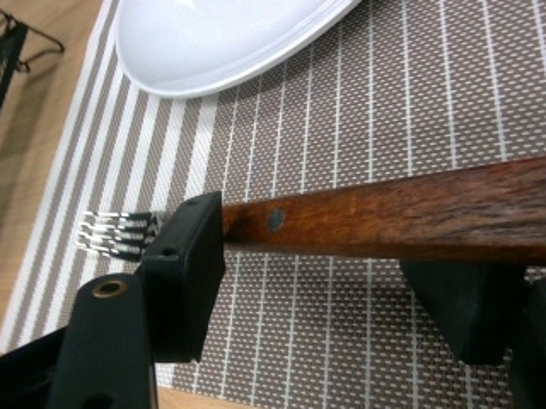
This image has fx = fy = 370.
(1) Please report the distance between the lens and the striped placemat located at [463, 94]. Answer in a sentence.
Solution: The striped placemat located at [463, 94] has a depth from the camera of 0.114 m.
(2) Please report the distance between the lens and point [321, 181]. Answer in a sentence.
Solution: Point [321, 181] has a depth from the camera of 0.132 m.
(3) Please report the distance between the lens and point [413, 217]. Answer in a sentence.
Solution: Point [413, 217] has a depth from the camera of 0.061 m.
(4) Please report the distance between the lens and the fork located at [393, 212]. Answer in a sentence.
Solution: The fork located at [393, 212] has a depth from the camera of 0.064 m.
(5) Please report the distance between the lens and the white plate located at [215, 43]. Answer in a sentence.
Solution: The white plate located at [215, 43] has a depth from the camera of 0.189 m.
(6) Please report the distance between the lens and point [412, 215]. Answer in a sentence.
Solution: Point [412, 215] has a depth from the camera of 0.062 m.
